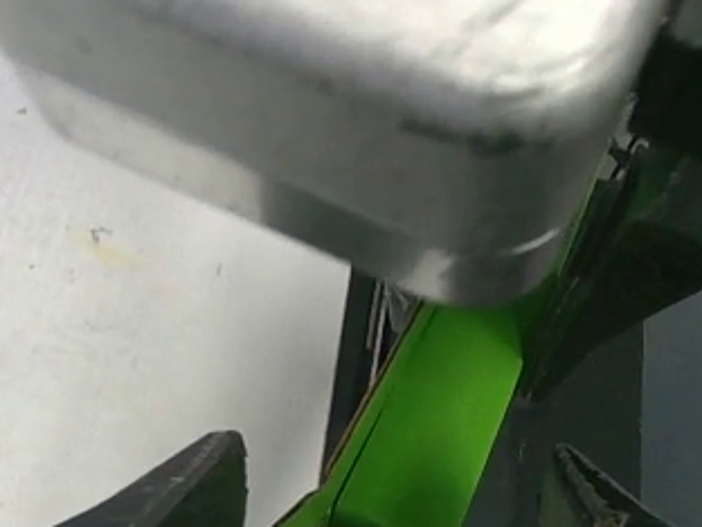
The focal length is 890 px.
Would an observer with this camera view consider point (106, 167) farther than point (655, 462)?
No

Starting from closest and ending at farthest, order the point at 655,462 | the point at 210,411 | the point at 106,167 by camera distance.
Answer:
1. the point at 210,411
2. the point at 106,167
3. the point at 655,462

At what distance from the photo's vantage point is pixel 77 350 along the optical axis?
1.112 ft

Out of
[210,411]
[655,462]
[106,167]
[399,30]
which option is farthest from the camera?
[655,462]

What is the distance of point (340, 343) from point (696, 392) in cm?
19.2

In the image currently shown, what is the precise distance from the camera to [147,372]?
0.344 meters

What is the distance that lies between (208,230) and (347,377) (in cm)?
8.5

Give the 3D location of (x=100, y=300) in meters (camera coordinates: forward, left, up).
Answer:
(0.351, 0.097, -0.015)

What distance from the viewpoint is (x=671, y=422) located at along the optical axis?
0.421m

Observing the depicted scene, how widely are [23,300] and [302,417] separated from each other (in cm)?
11.5

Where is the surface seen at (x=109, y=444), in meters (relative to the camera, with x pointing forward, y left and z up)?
(0.326, 0.088, -0.067)

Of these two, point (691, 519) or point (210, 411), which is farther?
point (691, 519)

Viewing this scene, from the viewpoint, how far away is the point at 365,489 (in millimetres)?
159

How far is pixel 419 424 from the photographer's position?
0.168 meters

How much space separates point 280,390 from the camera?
14.14 inches

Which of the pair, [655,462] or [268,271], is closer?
[268,271]

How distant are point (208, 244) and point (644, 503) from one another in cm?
22.9

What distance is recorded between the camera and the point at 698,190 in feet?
0.303

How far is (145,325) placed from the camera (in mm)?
352

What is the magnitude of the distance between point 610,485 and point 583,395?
30.7 cm

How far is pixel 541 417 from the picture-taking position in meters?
0.393

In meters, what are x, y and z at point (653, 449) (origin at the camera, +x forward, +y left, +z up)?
(0.409, -0.145, -0.089)
